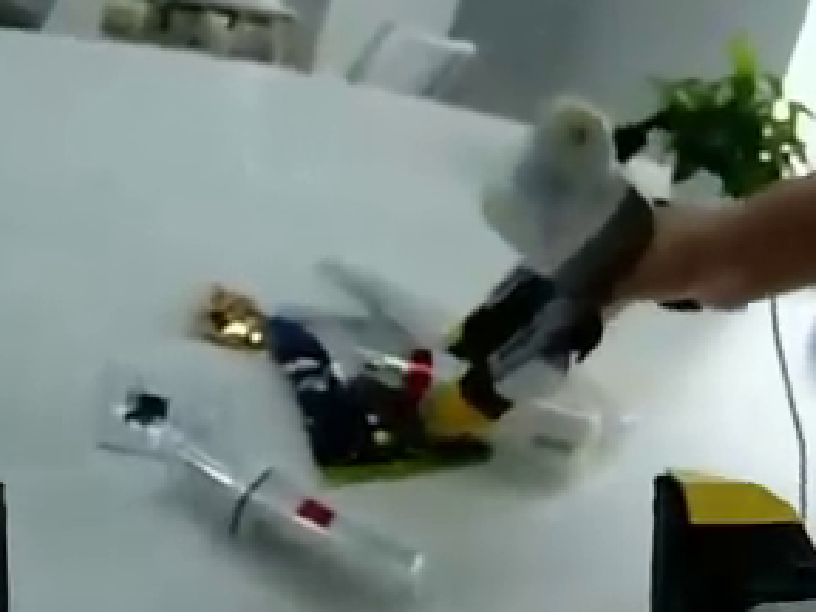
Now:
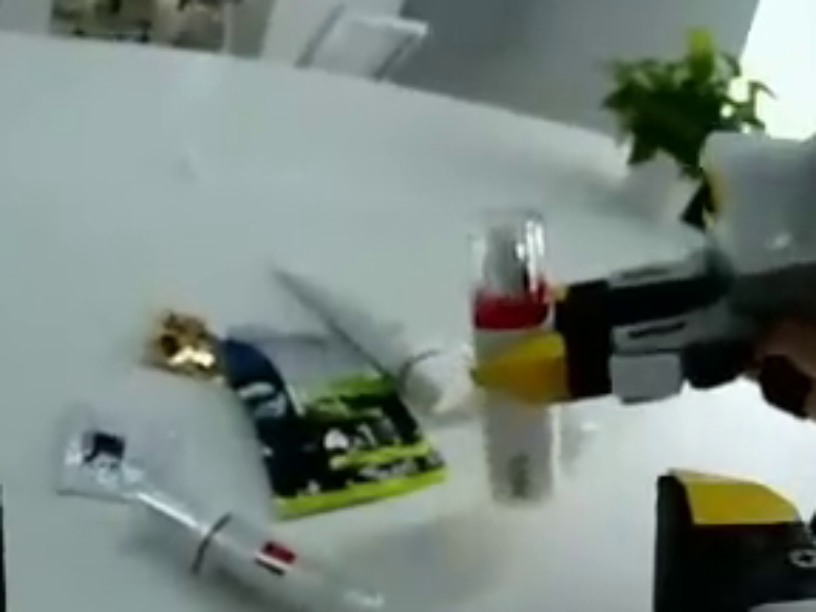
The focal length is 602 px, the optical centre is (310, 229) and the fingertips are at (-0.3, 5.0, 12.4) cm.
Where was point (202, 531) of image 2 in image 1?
[240, 490]
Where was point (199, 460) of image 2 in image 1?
[242, 424]
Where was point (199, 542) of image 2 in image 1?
[237, 501]
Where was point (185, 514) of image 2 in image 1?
[224, 473]
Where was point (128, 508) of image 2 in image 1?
[168, 465]
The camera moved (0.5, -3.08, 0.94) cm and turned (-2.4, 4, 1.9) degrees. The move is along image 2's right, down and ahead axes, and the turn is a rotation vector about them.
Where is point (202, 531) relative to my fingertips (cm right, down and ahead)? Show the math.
In image 1: (240, 490)
Lens distortion: too large to triangulate
Depth: about 24.3 cm
Right of the camera: about -4.9 cm
Down from the camera: about 13.5 cm
Offset = (right, down, depth) - fingertips = (-4.9, 13.5, 24.3) - (-0.3, 5.0, 12.4) = (-4.6, 8.5, 11.9) cm
Would the fingertips close on that exact spot? no
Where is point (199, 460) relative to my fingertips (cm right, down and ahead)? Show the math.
In image 1: (242, 424)
Lens distortion: too large to triangulate
Depth: about 30.8 cm
Right of the camera: about -6.1 cm
Down from the camera: about 12.6 cm
Offset = (right, down, depth) - fingertips = (-6.1, 12.6, 30.8) - (-0.3, 5.0, 12.4) = (-5.8, 7.6, 18.4) cm
Would the fingertips close on that exact spot? no
